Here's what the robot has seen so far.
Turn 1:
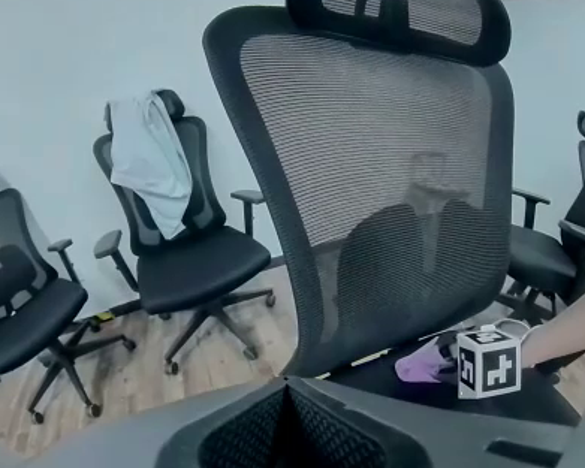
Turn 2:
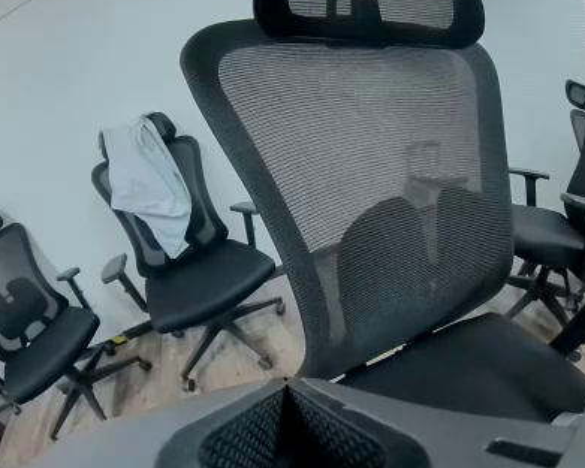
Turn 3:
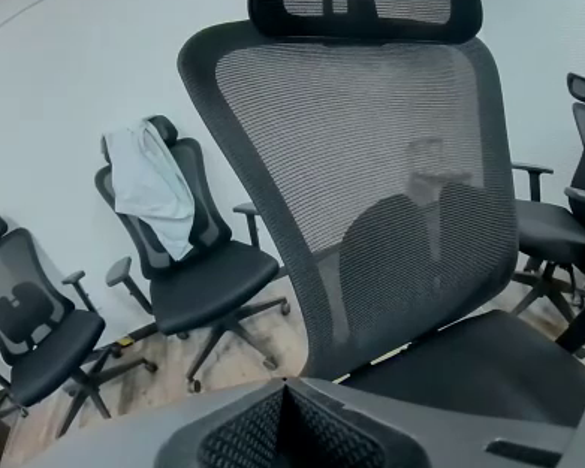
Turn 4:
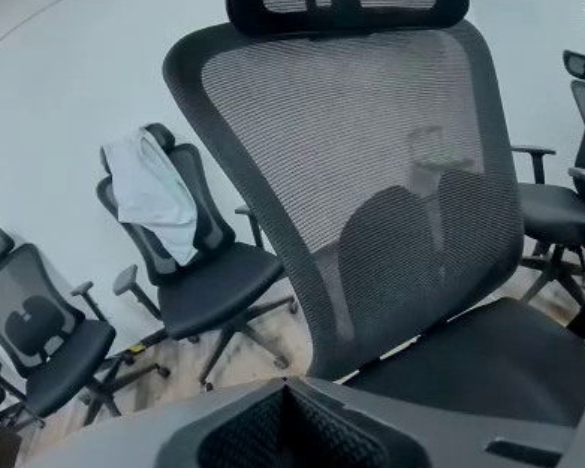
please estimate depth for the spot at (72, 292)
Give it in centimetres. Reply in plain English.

From where the picture was taken, the spot at (72, 292) is about 78.6 cm away.

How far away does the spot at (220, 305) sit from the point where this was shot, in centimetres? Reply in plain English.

In camera coordinates, the spot at (220, 305) has a depth of 70.8 cm.

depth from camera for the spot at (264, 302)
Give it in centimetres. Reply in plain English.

The spot at (264, 302) appears at a camera distance of 122.6 cm.

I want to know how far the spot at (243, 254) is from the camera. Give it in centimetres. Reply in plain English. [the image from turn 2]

Seen from the camera, the spot at (243, 254) lies at a depth of 93.6 cm.

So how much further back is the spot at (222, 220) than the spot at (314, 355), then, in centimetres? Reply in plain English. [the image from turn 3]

The spot at (222, 220) is more remote from the camera than the spot at (314, 355) by 85.6 cm.

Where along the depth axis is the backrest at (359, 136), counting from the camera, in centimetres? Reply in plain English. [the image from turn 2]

The distance between the lens and the backrest at (359, 136) is 27.3 cm.

